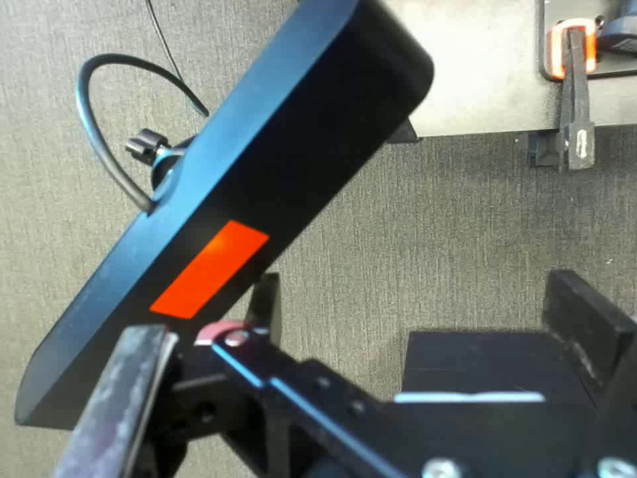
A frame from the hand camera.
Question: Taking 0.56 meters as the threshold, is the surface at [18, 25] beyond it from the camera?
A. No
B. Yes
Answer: B. Yes

